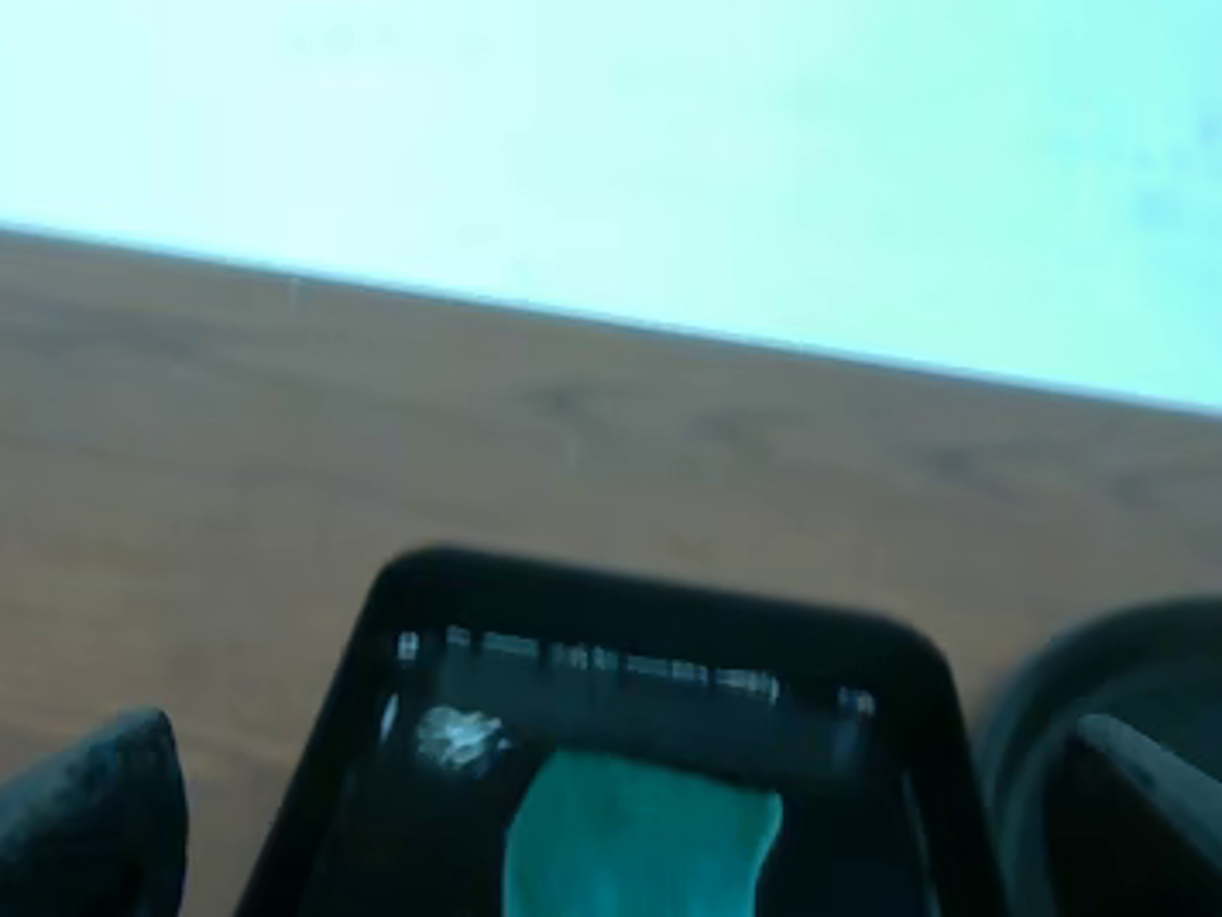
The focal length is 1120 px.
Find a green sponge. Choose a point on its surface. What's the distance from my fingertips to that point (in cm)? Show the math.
Where the fingertips would meet: pixel (608, 778), depth ≈ 9.5 cm
Green sponge: pixel (636, 843), depth ≈ 29.1 cm
Forward = object depth - fingertip depth = 29.1 - 9.5 = 19.6 cm
Right of the fingertips ≈ 0.5 cm
Down from the fingertips ≈ 8.6 cm
Total distance = sqrt(forward^2 + right^2 + down^2) = sqrt(19.6^2 + 0.5^2 + 8.6^2) = 21.4 cm
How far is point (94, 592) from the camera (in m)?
0.390
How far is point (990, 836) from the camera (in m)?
0.304
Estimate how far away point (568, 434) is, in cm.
52.2
